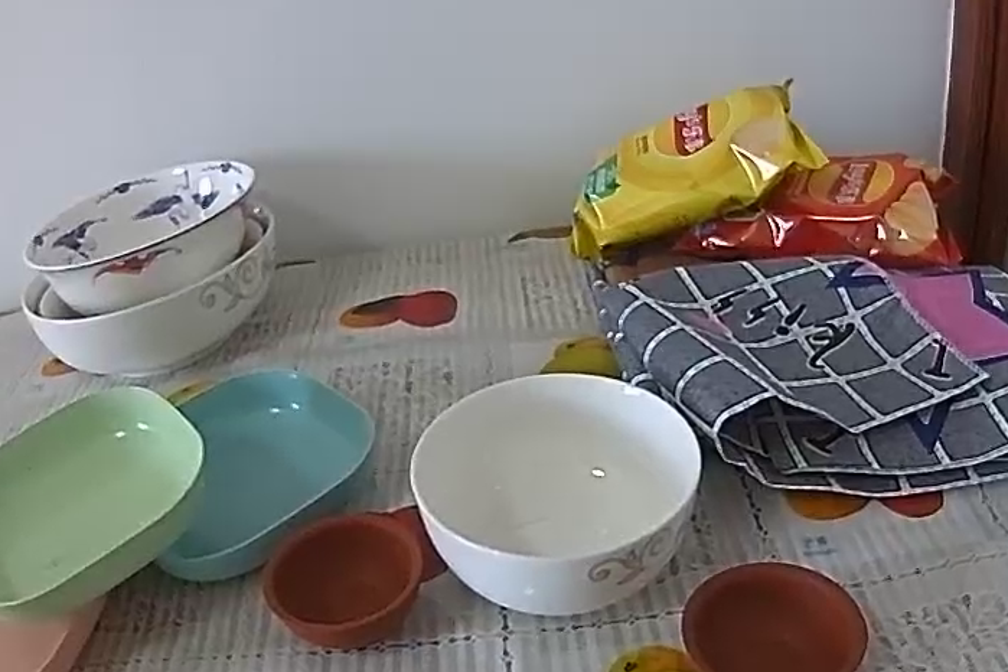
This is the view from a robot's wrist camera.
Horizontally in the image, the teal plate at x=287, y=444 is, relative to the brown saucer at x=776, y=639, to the left.
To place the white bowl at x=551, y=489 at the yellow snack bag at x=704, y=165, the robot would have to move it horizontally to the right in the image.
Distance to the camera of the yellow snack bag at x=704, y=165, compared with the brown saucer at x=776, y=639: farther.
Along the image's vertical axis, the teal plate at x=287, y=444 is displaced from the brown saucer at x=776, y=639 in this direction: up.
